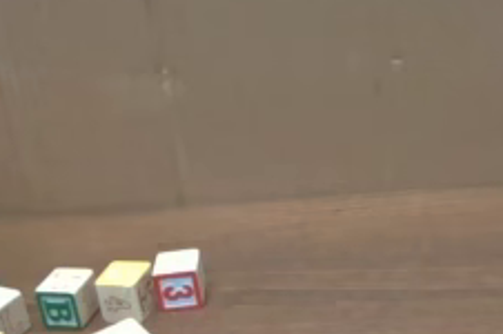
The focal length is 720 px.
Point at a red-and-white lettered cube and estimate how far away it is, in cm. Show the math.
Pixel: (179, 270)
Opposite edges: (176, 250), (180, 308)
Apparent span = √((180 − 176)² + (308 − 250)²) = 58 px
Actual span ≈ 3.9 cm
Distance from the camera = focal length × actual span / apparent span = 720 × 3.9 / 58 = 48.4 cm
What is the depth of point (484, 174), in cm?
60.5
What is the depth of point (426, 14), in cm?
55.8
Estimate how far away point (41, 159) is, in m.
0.656
